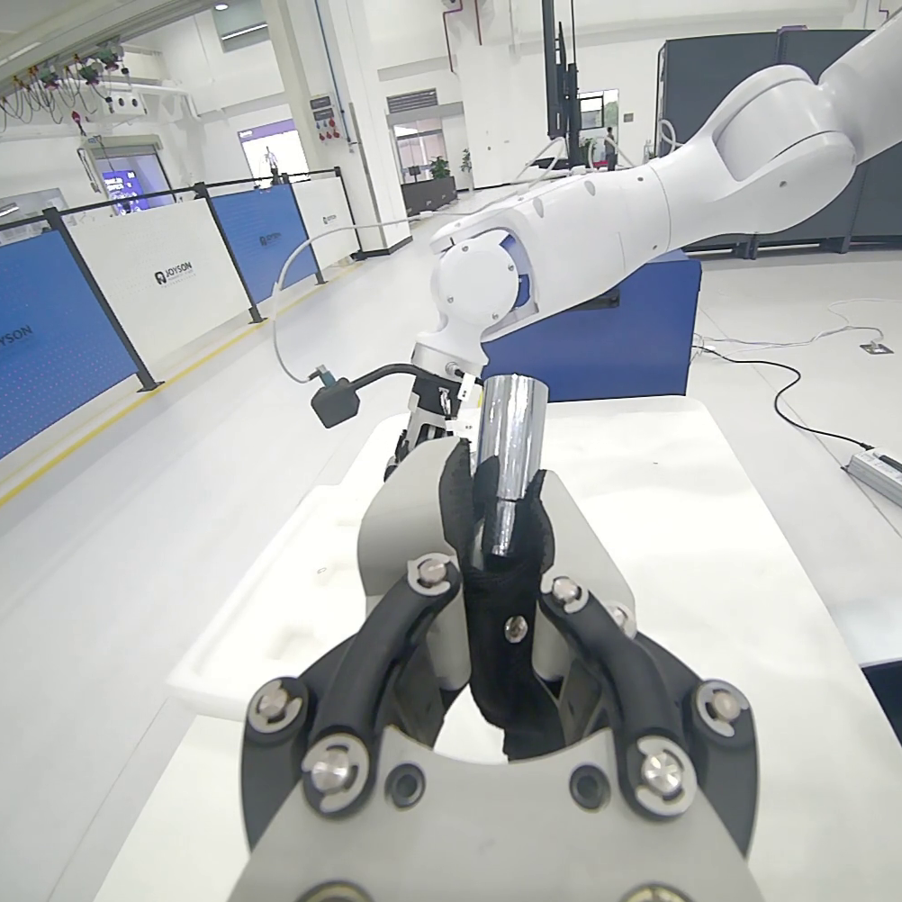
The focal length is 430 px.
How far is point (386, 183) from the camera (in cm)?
564.9
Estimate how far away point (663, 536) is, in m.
0.502
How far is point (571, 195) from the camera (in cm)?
36.6
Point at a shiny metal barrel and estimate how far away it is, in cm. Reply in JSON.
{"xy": [511, 435], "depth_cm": 12.9}
